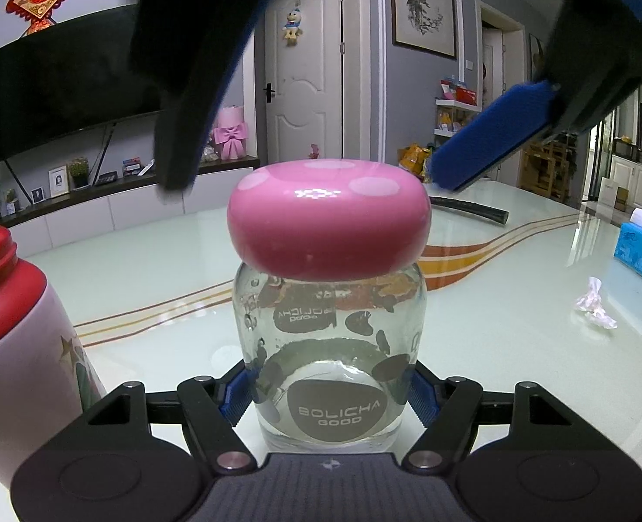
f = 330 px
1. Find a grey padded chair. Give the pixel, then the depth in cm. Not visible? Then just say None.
None
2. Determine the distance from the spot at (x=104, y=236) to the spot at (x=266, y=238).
56.0 cm.
